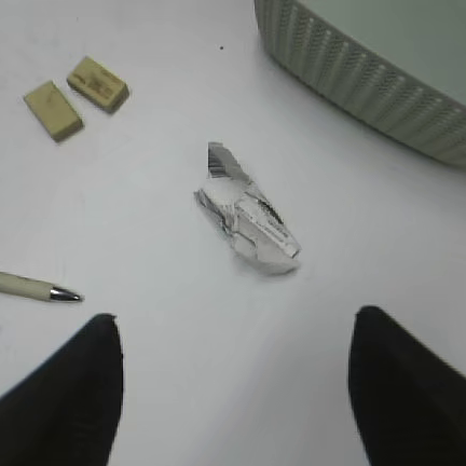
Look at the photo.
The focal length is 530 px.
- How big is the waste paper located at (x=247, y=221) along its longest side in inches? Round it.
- Approximately 3 inches
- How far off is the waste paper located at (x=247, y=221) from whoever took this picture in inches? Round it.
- Approximately 13 inches
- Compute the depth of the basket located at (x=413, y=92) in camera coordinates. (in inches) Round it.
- Approximately 11 inches
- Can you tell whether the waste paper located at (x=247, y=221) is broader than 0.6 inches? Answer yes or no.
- Yes
